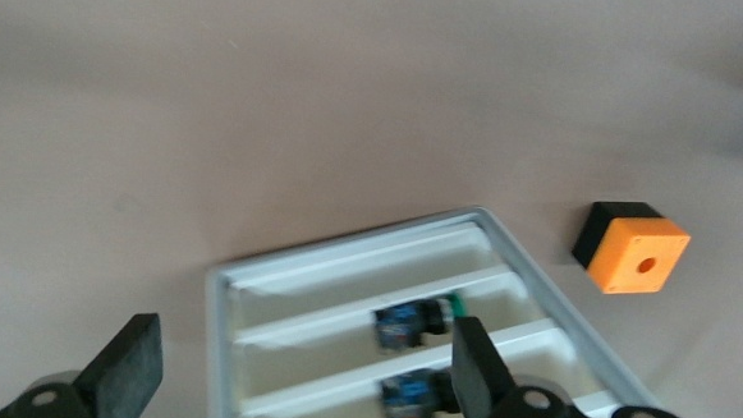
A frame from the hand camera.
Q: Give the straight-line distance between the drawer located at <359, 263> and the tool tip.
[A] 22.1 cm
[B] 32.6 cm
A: [B] 32.6 cm
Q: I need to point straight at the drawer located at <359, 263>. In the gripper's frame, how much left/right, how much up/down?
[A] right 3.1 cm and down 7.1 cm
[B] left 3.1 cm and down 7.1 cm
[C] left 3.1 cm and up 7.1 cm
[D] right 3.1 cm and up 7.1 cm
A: [A] right 3.1 cm and down 7.1 cm
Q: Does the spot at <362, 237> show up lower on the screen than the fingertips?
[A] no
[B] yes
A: [A] no
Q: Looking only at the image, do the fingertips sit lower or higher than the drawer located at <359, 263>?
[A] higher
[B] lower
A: [B] lower
